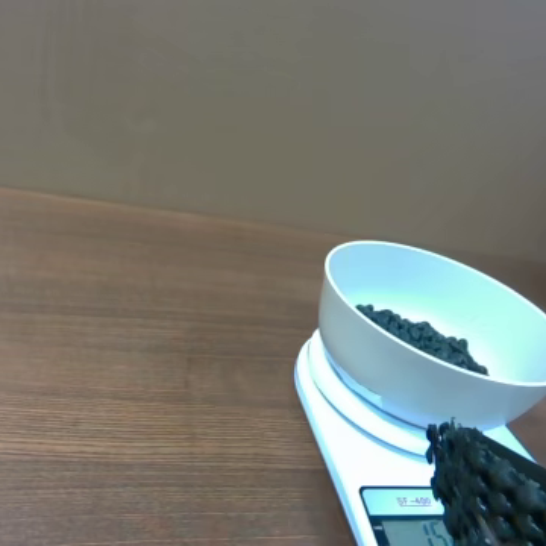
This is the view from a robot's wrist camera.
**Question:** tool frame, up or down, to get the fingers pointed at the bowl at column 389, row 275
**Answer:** For pointing at the bowl at column 389, row 275, the required vertical shift in the tool frame is down.

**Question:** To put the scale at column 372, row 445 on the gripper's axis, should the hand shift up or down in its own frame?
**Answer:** To aim directly at the scale at column 372, row 445, the end effector must shift, in its own frame, down.

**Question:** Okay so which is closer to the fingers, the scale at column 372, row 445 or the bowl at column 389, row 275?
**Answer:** The fingertips lie closer to one of the scale at column 372, row 445 and the bowl at column 389, row 275: the scale.

